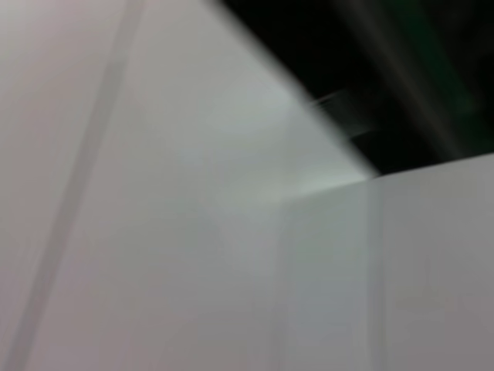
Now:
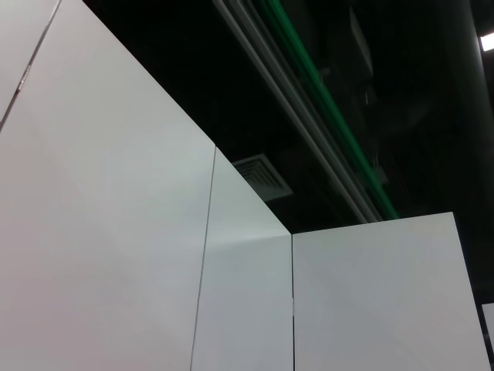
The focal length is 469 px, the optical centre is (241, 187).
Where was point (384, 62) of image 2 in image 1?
out of view
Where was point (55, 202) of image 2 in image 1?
[167, 164]
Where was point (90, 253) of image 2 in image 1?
[202, 209]
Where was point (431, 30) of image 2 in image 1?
out of view
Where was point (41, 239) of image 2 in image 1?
[160, 200]
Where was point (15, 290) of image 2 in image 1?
[144, 247]
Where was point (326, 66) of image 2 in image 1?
out of view
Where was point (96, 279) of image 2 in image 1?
[210, 232]
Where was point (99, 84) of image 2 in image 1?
[192, 44]
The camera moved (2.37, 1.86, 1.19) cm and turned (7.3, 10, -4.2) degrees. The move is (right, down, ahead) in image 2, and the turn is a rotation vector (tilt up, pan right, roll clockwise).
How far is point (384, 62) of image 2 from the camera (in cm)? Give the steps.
Same point in image 1: out of view, so can't triangulate
Estimated depth ≈ 276.0 cm
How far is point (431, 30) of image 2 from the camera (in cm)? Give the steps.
Same point in image 1: out of view, so can't triangulate
Estimated depth ≈ 258.3 cm
